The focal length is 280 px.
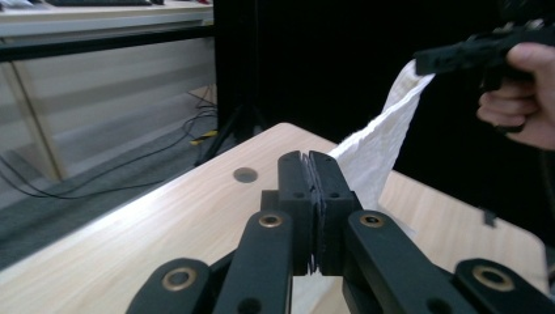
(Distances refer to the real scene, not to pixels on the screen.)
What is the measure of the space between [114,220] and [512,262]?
652 millimetres

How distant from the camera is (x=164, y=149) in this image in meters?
1.710

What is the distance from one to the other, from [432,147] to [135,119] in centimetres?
175.6

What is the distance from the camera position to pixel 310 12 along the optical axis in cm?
105.9

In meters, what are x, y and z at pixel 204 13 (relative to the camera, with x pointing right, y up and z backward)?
(-0.392, 0.785, -1.549)

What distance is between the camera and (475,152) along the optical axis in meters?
0.865

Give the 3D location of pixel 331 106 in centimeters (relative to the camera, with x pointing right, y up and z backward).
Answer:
(22.8, 20.5, -116.4)

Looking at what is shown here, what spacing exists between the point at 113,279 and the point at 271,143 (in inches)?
16.53

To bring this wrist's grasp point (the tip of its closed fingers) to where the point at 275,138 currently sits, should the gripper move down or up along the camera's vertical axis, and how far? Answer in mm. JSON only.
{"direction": "up", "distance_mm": 52}

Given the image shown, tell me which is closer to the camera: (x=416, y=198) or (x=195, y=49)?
(x=416, y=198)

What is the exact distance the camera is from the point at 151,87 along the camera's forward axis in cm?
158.9

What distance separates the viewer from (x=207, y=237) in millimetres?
435

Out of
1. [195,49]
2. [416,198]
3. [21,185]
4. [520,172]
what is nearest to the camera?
[416,198]

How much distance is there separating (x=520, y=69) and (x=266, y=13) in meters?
1.071

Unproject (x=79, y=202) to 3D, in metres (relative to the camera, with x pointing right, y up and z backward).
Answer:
(-0.907, -0.211, -1.294)

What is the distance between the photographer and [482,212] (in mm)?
562

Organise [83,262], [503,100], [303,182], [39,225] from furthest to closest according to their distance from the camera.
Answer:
[39,225]
[83,262]
[503,100]
[303,182]

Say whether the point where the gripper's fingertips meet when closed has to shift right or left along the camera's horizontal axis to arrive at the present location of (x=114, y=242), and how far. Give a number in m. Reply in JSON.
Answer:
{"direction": "left", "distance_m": 0.246}

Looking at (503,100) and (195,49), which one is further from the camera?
(195,49)

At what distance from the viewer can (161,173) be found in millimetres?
1540

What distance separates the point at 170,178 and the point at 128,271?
119.4 cm

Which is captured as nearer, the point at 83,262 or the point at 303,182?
the point at 303,182

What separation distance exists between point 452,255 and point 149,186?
135.3cm

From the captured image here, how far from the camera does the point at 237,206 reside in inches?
19.60

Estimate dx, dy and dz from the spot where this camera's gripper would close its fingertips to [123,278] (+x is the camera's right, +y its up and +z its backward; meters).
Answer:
(-0.210, -0.153, -0.255)

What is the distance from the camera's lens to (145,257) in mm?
396

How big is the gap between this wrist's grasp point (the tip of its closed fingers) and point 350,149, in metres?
0.065
